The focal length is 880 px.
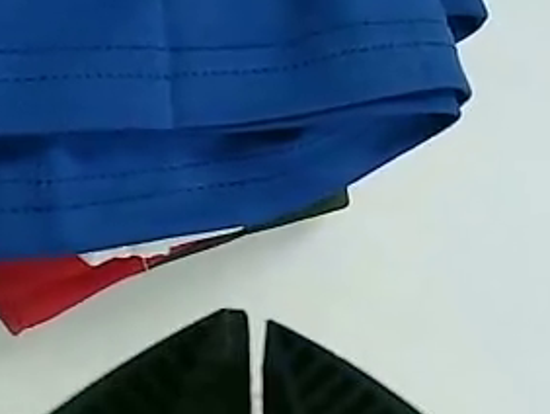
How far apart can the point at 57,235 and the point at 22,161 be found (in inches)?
0.71

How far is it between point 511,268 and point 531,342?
2.7 centimetres

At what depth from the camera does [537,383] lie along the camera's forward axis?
0.305 metres

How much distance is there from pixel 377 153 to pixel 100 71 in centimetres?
7.2

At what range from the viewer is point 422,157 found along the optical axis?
11.66 inches

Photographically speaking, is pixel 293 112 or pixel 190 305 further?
pixel 190 305

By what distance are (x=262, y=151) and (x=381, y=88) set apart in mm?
32

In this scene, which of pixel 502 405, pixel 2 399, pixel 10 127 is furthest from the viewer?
pixel 502 405

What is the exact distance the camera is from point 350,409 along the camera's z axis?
0.114m

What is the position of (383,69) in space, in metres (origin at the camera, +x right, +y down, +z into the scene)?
(0.026, -0.033, 0.208)

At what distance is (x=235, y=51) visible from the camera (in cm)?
20.7

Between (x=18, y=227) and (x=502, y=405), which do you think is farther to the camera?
(x=502, y=405)

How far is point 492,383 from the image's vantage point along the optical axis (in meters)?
0.299

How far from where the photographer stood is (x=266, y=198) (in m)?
0.217

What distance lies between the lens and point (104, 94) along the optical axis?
0.632ft

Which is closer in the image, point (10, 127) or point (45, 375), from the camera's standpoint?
point (10, 127)

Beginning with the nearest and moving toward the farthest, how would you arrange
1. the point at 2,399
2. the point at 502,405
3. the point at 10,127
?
the point at 10,127 < the point at 2,399 < the point at 502,405

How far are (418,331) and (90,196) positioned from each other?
137mm

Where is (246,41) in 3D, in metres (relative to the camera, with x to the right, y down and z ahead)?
(-0.007, -0.039, 0.208)

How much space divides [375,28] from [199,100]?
0.046m

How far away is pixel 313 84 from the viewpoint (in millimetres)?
208

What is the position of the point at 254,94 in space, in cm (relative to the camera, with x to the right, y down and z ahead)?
(-0.5, -2.6, 20.6)

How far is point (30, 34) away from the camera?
187mm
